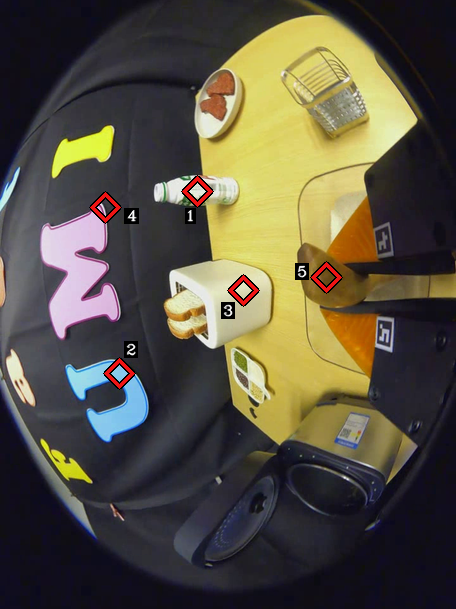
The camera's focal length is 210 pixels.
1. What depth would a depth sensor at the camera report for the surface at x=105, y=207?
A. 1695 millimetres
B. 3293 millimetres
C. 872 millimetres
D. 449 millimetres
D. 449 millimetres
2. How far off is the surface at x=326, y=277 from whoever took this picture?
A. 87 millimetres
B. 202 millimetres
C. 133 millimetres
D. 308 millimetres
A. 87 millimetres
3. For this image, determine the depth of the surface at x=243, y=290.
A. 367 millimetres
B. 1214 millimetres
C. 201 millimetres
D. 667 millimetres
A. 367 millimetres
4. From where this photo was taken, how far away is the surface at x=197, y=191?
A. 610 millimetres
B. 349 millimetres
B. 349 millimetres
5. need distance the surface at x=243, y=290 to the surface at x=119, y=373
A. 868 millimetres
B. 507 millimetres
B. 507 millimetres
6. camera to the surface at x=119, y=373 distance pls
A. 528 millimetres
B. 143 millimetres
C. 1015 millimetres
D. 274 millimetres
A. 528 millimetres
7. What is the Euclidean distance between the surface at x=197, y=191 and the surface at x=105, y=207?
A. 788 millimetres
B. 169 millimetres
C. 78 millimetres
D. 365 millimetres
D. 365 millimetres
